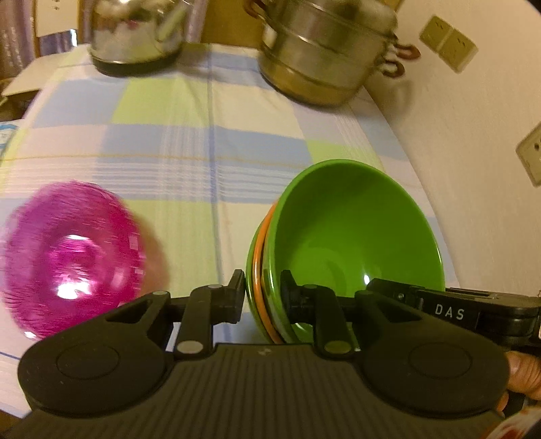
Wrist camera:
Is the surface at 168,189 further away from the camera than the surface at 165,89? no
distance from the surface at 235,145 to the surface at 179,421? about 39.2 centimeters
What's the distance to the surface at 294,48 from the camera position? about 40.6 centimeters
